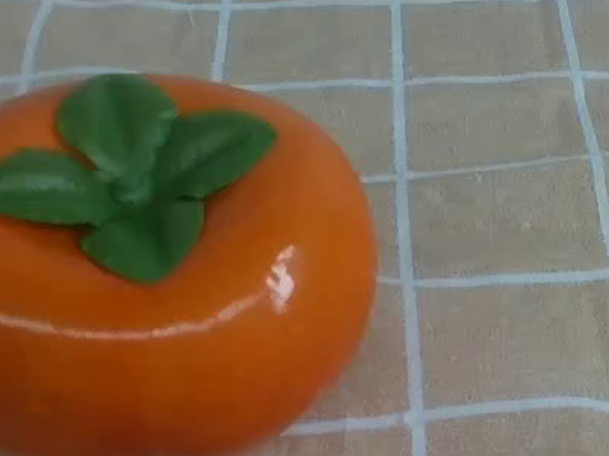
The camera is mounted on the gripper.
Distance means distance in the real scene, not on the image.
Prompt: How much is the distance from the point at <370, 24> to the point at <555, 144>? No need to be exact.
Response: around 7 centimetres

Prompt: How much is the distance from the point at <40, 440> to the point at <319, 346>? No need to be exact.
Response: around 5 centimetres

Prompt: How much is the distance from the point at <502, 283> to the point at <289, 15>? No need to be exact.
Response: around 13 centimetres

